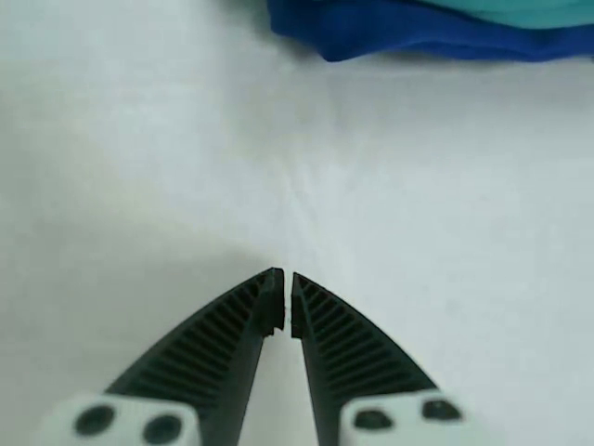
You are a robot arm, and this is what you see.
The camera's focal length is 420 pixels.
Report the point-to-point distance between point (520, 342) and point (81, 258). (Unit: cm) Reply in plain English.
The distance of point (520, 342) from point (81, 258) is about 14.5 cm.
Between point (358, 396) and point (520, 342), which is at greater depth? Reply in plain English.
Between point (358, 396) and point (520, 342), the more distant from the lens is point (520, 342).
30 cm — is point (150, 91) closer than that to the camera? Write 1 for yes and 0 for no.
1
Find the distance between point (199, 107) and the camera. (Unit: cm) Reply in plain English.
In camera coordinates, point (199, 107) has a depth of 13.5 cm.
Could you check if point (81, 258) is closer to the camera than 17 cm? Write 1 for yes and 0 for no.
1
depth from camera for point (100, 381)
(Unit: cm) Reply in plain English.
The photo places point (100, 381) at a depth of 13.1 cm.
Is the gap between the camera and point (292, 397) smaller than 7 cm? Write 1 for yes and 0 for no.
0
